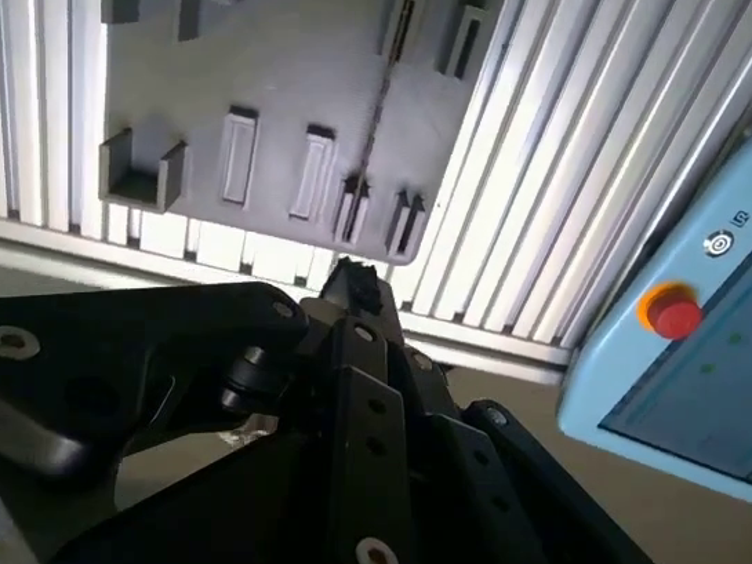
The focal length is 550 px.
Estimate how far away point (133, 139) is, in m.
0.333
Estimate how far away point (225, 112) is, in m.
0.322
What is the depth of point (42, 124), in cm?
33.5
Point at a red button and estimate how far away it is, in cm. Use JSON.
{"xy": [672, 313], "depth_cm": 34.1}
